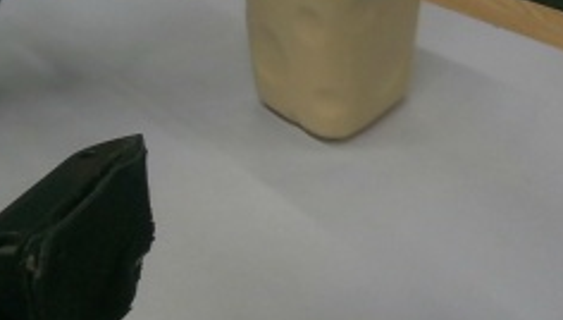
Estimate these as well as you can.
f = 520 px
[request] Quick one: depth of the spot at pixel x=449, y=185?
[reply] 28.5 cm
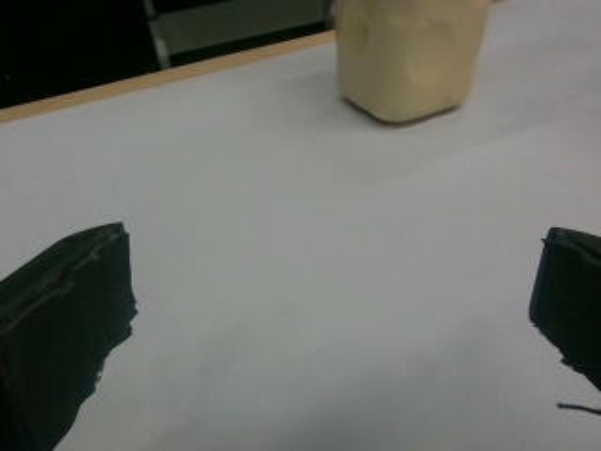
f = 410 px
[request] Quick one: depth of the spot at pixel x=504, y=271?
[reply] 18.9 cm
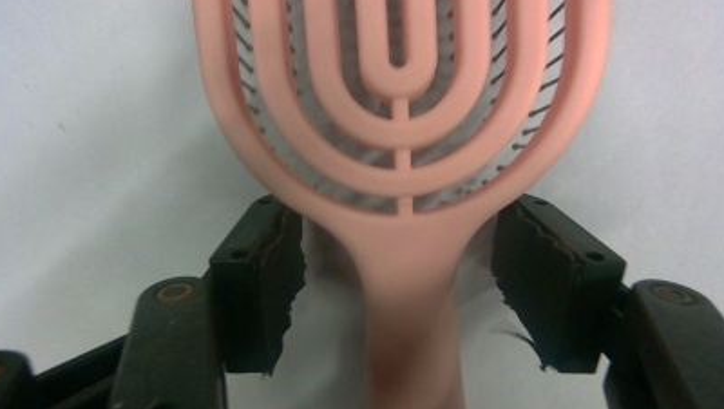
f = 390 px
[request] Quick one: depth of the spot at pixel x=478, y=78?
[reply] 7.0 cm
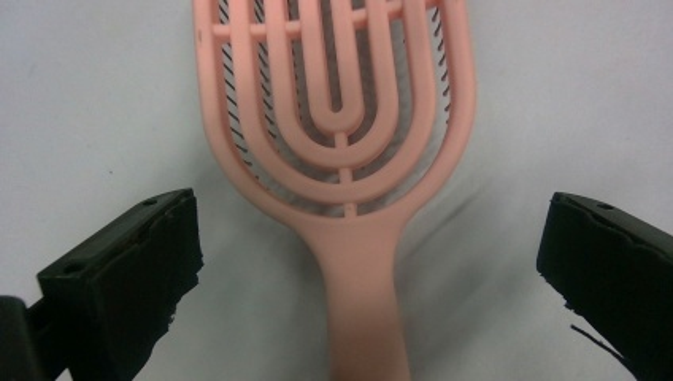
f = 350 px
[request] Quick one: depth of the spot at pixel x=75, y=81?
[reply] 14.5 cm
